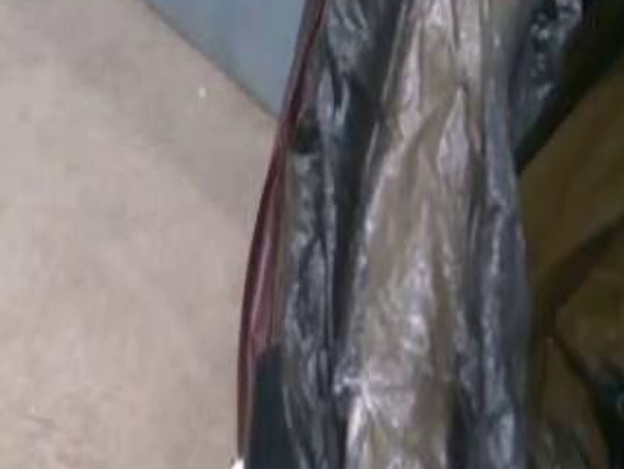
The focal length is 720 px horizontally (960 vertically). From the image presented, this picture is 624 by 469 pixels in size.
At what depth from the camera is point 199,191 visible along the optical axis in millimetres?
650

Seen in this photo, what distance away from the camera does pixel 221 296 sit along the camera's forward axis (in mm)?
580

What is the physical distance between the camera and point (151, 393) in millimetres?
511

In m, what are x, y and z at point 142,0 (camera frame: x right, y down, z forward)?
(-0.193, -0.197, 0.828)

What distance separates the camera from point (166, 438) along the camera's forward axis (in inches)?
19.29

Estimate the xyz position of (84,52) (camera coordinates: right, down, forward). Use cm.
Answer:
(-23.6, -14.0, 75.0)

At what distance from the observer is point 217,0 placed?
734mm

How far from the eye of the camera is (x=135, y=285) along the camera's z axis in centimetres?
57.1

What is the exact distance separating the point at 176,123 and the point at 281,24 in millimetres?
125

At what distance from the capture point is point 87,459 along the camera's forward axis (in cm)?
47.0

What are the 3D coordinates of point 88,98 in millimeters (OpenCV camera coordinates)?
(-219, -98, 706)

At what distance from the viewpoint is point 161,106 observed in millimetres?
716

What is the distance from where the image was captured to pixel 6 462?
45.9cm
